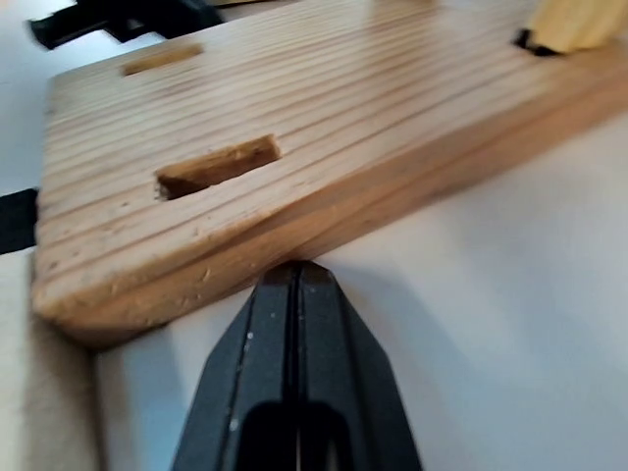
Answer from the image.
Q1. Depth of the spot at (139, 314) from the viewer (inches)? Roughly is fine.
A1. about 3 inches

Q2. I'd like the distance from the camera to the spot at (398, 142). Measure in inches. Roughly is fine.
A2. about 4 inches

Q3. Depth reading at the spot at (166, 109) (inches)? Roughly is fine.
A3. about 4 inches

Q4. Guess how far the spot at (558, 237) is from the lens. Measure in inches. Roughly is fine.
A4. about 4 inches

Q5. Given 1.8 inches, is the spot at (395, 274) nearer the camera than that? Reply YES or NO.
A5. NO

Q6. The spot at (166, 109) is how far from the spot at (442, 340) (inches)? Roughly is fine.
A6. about 5 inches

